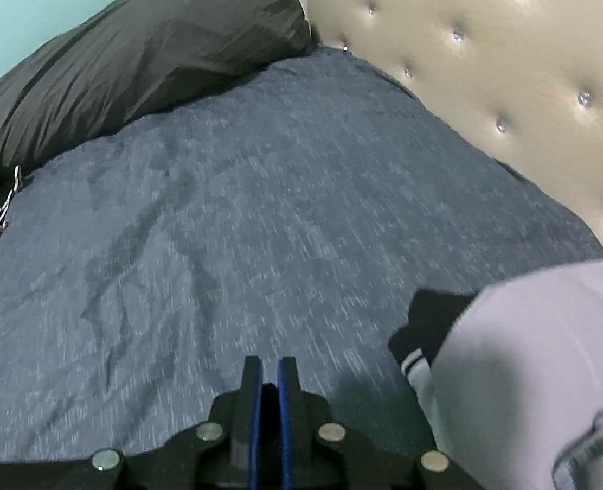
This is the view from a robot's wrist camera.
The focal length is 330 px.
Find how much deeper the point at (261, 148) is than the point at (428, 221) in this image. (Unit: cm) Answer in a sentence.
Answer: Depth-wise, the point at (261, 148) exceeds the point at (428, 221) by 11.6 cm.
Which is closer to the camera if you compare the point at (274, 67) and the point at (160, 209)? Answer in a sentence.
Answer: Measured from the camera, the closer of the point at (274, 67) and the point at (160, 209) is the point at (160, 209).
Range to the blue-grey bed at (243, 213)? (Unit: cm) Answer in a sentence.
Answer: The distance between the lens and the blue-grey bed at (243, 213) is 37.3 cm.
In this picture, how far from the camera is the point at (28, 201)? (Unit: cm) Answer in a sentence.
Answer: From the viewpoint of this photo, the point at (28, 201) is 44.6 cm away.
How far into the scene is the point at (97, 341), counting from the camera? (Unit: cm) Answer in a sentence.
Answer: In this image, the depth of the point at (97, 341) is roughly 27.1 cm.
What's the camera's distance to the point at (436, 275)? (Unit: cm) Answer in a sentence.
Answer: The distance between the lens and the point at (436, 275) is 29.3 cm.
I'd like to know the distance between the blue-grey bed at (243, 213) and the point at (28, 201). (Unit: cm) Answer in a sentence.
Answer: The actual distance between the blue-grey bed at (243, 213) and the point at (28, 201) is close to 41.9 cm.
